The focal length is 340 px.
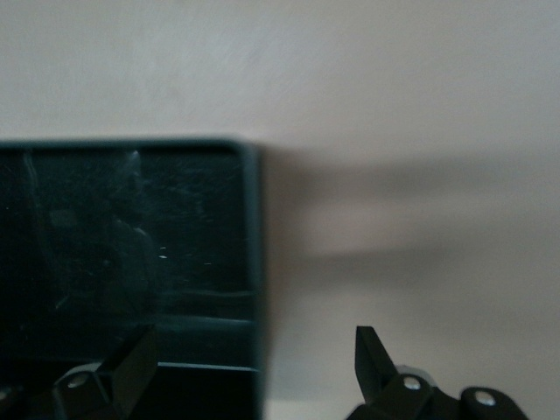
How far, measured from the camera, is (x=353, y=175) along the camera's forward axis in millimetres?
271

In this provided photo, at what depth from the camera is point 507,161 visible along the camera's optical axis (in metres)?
0.257

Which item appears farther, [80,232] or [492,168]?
[80,232]

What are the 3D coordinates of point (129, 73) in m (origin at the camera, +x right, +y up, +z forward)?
(-0.121, 0.110, 0.268)

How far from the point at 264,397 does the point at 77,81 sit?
0.331 metres

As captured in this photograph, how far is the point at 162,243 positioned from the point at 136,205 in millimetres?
39

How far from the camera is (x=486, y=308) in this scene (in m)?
0.287

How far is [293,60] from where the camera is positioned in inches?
10.00

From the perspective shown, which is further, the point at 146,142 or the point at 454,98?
the point at 146,142

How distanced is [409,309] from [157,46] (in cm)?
29.9

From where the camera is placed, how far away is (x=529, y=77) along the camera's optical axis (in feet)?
0.793

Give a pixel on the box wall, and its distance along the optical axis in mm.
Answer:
[249,227], 279 mm

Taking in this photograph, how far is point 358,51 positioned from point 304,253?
0.164m

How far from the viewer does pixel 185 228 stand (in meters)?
0.283

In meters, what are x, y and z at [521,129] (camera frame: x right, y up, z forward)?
(0.179, 0.062, 0.251)

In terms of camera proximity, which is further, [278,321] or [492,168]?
[278,321]

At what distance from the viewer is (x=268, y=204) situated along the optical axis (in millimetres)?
281

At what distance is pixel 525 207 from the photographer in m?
0.264
